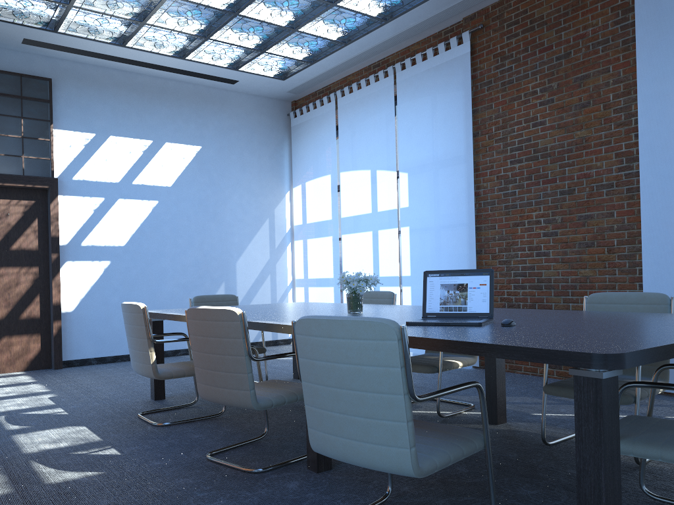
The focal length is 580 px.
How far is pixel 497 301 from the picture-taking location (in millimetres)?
6360

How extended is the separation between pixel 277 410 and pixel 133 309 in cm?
139

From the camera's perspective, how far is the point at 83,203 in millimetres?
7691

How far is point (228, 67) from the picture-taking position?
8.05 metres

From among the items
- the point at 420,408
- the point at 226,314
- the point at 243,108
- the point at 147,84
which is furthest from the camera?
the point at 243,108

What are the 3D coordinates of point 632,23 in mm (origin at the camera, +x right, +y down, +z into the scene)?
(2600, -2220, 5124)

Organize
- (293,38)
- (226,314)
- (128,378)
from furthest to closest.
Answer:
1. (293,38)
2. (128,378)
3. (226,314)

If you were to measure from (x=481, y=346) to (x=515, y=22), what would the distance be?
16.7 feet

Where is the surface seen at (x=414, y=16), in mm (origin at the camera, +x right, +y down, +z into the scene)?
(873, -2934, 6585)

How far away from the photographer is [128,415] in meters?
4.71

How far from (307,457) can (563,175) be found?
3.95 metres

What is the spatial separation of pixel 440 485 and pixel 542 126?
418cm

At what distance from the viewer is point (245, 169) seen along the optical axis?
29.9 feet

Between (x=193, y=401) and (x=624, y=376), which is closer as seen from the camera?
(x=624, y=376)

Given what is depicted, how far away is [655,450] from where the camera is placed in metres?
2.19

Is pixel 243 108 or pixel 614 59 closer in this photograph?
pixel 614 59

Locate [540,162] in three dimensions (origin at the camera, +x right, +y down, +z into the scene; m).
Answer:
(2.05, -1.15, 5.90)

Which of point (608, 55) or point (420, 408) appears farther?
point (608, 55)

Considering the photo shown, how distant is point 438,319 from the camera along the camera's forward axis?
3093 millimetres

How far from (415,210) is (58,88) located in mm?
4857

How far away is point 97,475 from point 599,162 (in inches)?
191

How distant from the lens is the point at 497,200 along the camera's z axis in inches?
249

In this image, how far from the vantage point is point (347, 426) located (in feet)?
7.09
